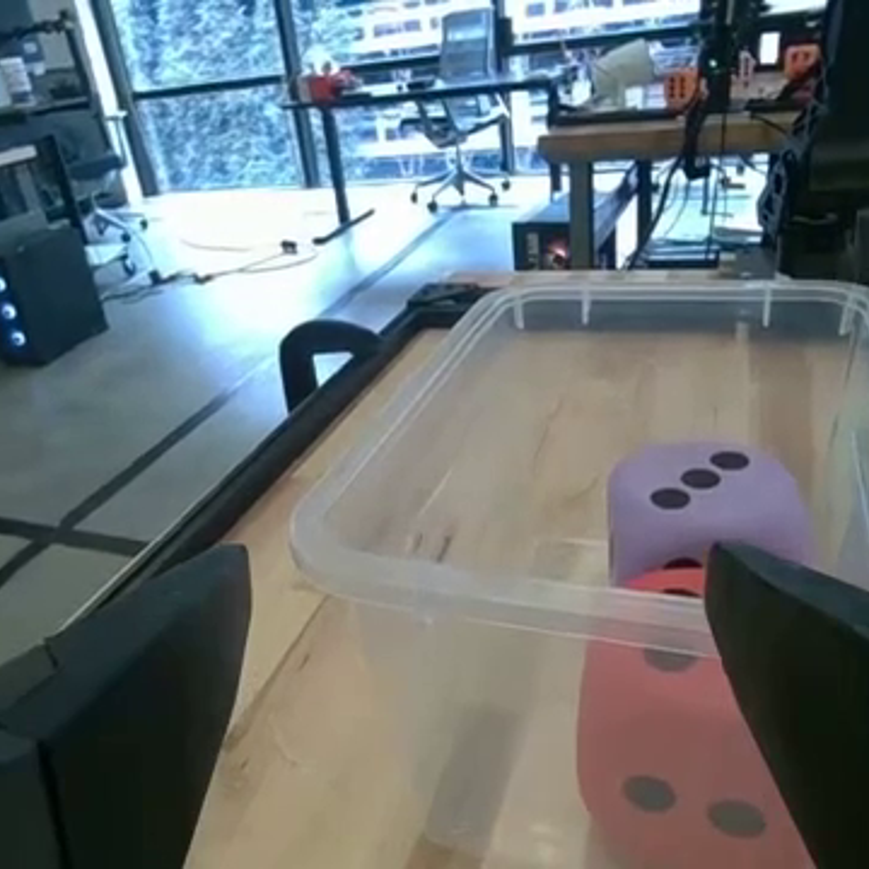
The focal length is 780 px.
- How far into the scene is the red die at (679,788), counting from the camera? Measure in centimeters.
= 23.4
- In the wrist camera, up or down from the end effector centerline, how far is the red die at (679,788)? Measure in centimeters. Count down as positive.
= 12.3
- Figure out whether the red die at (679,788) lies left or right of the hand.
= right
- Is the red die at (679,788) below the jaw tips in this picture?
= yes
